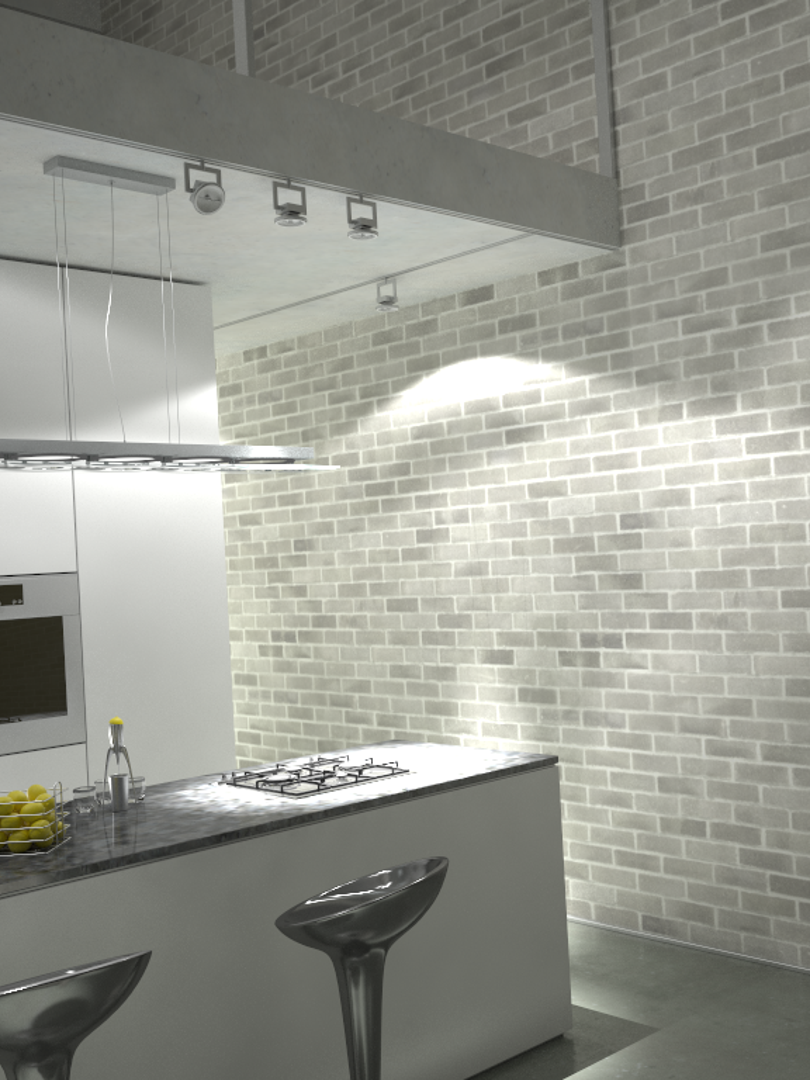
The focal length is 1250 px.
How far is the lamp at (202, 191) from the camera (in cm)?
394.3
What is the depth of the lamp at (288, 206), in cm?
419.4
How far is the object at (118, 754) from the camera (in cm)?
383.7
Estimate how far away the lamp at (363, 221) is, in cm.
441.7
